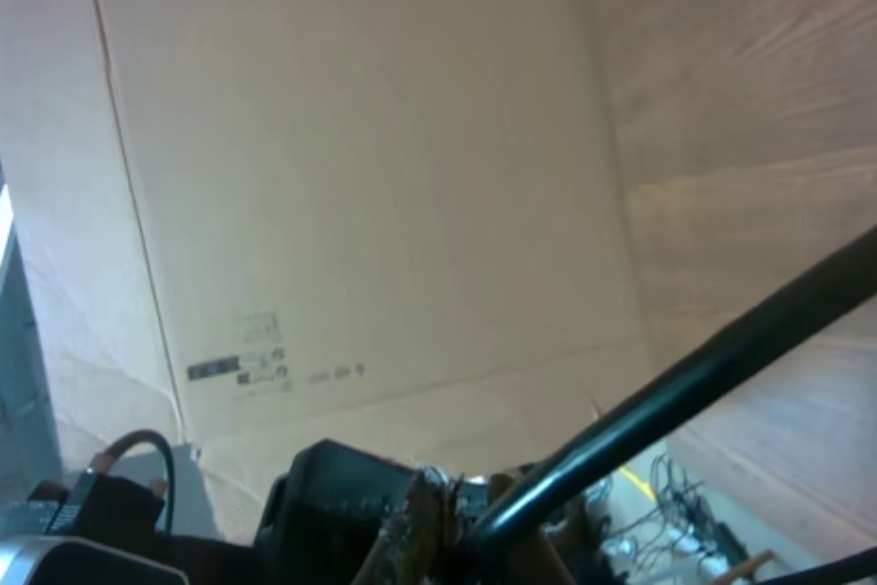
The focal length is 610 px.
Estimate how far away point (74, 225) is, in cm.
76.4
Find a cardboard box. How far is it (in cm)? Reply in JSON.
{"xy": [306, 151], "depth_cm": 82.3}
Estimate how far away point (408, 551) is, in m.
0.07
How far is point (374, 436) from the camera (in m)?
0.85
